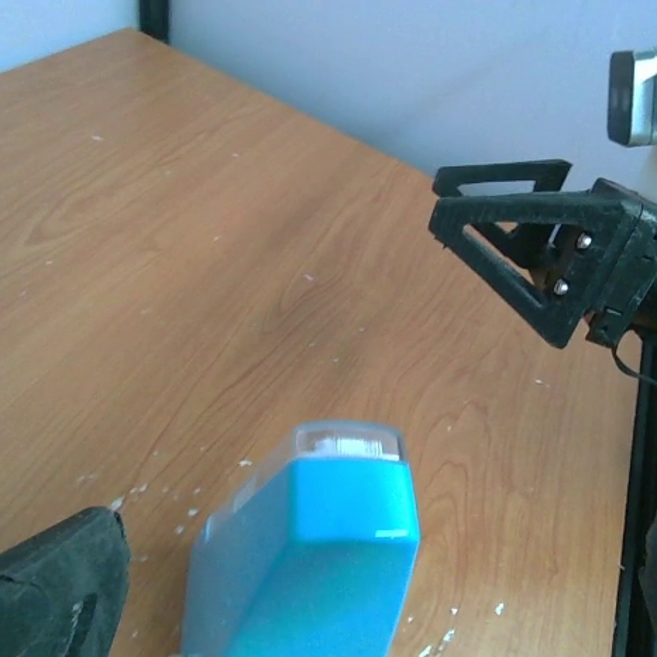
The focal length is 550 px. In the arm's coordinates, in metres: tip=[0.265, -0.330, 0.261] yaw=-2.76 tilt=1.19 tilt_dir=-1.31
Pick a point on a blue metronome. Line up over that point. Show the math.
Blue metronome: at (317, 564)
Going straight down, the gripper lands: below the image
Error right in the image ≈ 0.000 m
Error up in the image ≈ 0.019 m
Image right, in the arm's axes = (cos(yaw), sin(yaw)) = (cos(-2.76), sin(-2.76)) = (-0.928, -0.372)
Image up, in the arm's axes = (-sin(yaw), cos(yaw)) = (0.372, -0.928)
Move = error right × image right + error up × image up = 0.000 × (-0.928, -0.372) + 0.019 × (0.372, -0.928) = (0.007, -0.018) m
New position = tip + move = (0.265, -0.330) + (0.007, -0.018) = (0.272, -0.348) m
Distance to move = √(0.007² + (-0.018)²) = 0.019 m
Lined up to begin with (within 0.02 m)? 0.019 < 0.02, so yes
